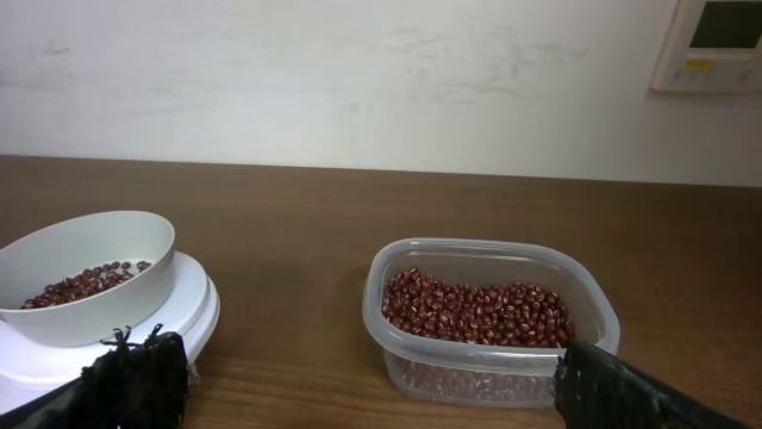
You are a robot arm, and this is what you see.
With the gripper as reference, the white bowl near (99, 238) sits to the left.
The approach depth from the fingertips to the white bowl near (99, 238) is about 213 mm.
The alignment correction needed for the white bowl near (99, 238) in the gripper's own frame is 237 mm to the left and 83 mm down.
